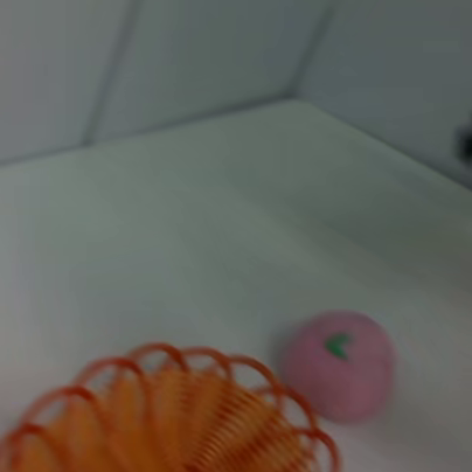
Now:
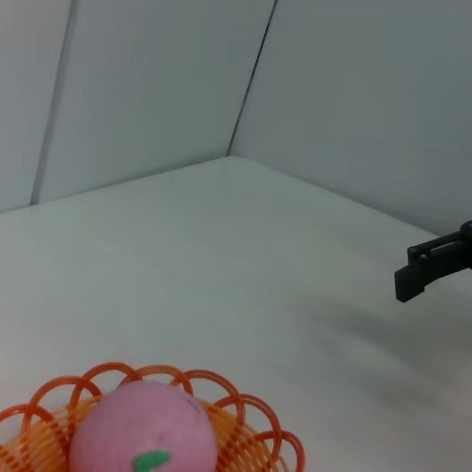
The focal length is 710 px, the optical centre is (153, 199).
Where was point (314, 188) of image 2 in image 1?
[376, 142]
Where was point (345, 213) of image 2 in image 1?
[405, 173]
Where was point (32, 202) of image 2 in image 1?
[86, 141]
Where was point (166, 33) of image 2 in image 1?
out of view
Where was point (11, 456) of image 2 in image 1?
[57, 434]
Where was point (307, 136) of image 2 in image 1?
[376, 86]
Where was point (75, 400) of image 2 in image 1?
[123, 380]
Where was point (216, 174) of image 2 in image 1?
[275, 119]
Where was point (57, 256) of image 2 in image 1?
[110, 206]
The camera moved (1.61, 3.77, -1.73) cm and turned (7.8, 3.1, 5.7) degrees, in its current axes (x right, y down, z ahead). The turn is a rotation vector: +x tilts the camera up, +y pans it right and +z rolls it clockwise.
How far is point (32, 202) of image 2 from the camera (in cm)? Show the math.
Same point in image 1: (86, 141)
Lens distortion: small
Corrected for the turn = (86, 141) rotated by (-7.8, -3.1, -5.7) degrees = (46, 247)
Parallax in y = 247 - 202 = 45 px
Pixels from centre = 247 - 199 = 48 px
Depth = (focal length * move down - pixels from centre * move ahead) / parallax = (710 * 3.77 - 48 * (-1.73)) / 45 = (2676.7 - (-83.04)) / 45 = 2759.74 / 45 = 61.3 cm
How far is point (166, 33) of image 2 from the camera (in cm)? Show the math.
Same point in image 1: out of view, so can't triangulate
Depth: about 65.9 cm
